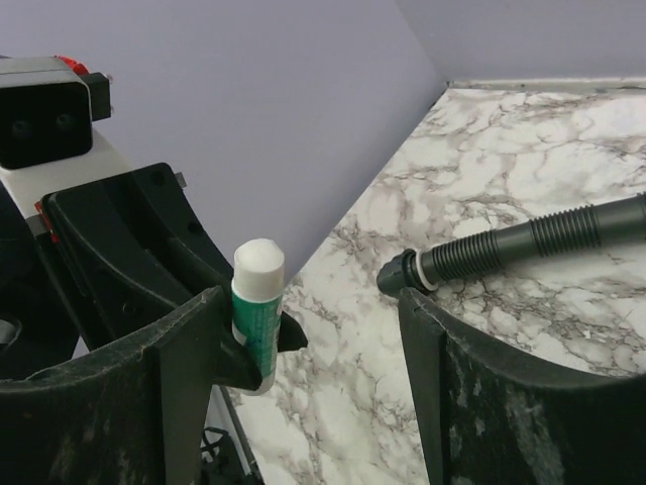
How far does pixel x=393, y=93 lie from the point of view of this shot (cm)? Answer in a sentence.
That's 77.7 cm.

Quick one: depth of pixel x=521, y=37 (cm)? Answer in a sentence.
That's 59.5 cm.

How much distance separates the camera from pixel x=200, y=103 (cm)? Tell me briefly.
Somewhere near 62.6 cm.

Of pixel x=108, y=180 and pixel x=278, y=140, is the latter farther from the camera? Write 1 for yes and 0 for no.
1

